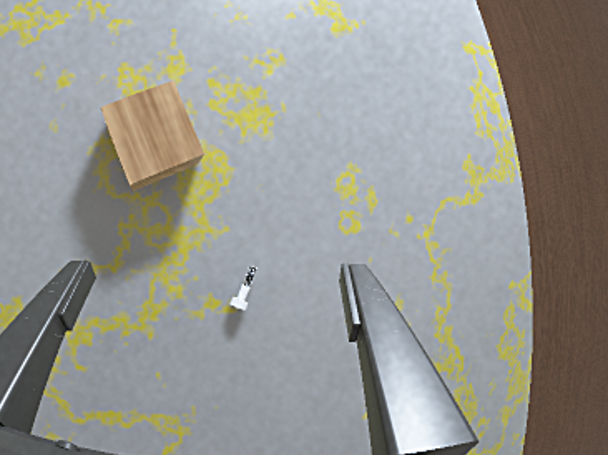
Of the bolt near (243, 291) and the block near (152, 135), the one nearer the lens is the block.
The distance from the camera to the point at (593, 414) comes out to 1711mm.
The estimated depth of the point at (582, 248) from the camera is 1578mm.
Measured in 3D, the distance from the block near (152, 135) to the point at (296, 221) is 101mm.
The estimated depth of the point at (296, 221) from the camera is 234mm.
